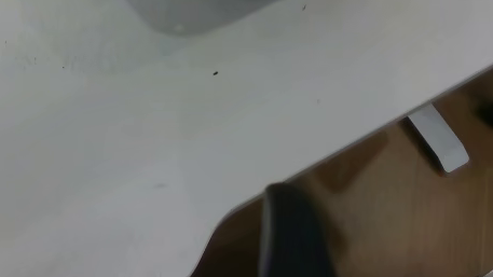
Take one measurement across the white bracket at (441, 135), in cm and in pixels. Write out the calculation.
Real size ≈ 6.2 cm
Edges: (427, 146), (451, 129)
Apparent size = √((451 − 427)² + (146 − 129)²) = 29 px
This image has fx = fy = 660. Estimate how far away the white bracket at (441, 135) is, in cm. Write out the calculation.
Distance from the camera = focal length × real size / apparent size = 660 × 6.2 / 29 = 141.1 cm
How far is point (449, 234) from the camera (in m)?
1.298
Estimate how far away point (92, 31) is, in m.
0.477
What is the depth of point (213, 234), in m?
0.423
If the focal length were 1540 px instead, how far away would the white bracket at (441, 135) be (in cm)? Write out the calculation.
Distance from the camera = focal length × real size / apparent size = 1540 × 6.2 / 29 = 329.2 cm
